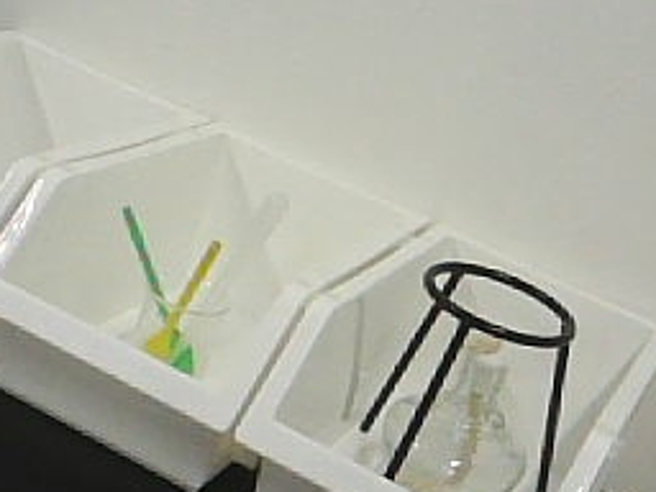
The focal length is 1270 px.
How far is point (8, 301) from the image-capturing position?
2.026ft

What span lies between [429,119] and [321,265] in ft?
0.376

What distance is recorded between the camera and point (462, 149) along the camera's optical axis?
749mm

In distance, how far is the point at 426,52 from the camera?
2.443ft

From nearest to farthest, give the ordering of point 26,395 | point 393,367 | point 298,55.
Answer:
1. point 26,395
2. point 393,367
3. point 298,55

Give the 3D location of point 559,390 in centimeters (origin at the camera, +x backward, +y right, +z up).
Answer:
(-65.1, 12.1, -7.5)

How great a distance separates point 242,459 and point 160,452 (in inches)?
1.80

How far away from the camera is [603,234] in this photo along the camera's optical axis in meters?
0.727

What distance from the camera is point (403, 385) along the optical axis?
703 millimetres

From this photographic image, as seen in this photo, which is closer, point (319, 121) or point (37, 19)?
point (319, 121)

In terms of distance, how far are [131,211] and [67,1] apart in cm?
19.3

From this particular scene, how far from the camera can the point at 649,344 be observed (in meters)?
0.696

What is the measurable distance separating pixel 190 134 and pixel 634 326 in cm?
28.5

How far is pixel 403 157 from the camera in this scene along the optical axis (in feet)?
2.511

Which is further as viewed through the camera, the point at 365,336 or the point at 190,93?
the point at 190,93

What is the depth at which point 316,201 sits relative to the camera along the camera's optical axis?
784 millimetres

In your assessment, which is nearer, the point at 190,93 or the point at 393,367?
the point at 393,367

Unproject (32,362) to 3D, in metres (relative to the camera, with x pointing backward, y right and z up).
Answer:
(-0.638, -0.148, -0.059)

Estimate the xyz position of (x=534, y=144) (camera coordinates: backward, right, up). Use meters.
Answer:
(-0.731, 0.120, 0.058)

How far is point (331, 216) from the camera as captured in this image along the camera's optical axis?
782 mm

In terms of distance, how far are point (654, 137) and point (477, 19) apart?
121mm

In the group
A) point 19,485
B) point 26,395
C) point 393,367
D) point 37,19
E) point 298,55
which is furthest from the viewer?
point 37,19

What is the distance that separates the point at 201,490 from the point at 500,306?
18.4 cm
